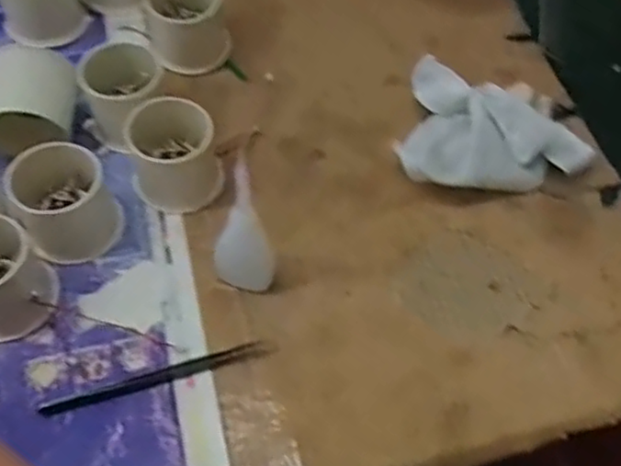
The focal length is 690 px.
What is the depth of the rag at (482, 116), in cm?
48.5
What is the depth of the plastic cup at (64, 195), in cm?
40.9
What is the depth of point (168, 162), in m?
0.416
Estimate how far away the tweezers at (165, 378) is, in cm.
38.3
